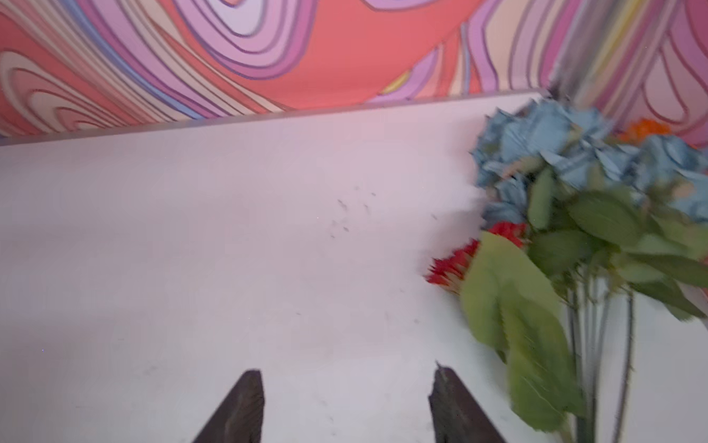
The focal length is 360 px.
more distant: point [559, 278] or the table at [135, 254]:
the table at [135, 254]
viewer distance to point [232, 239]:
38 centimetres
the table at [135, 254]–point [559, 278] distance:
40 centimetres
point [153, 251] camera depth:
37 centimetres
